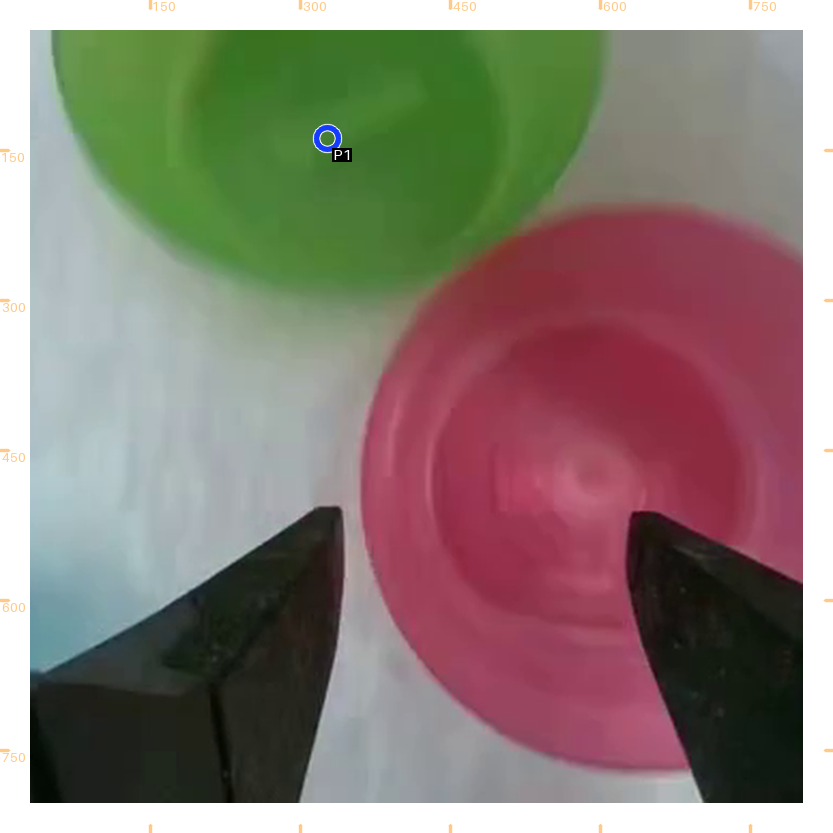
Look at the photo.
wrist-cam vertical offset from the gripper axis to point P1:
up by 6.2cm
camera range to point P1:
18.9cm
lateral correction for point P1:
left
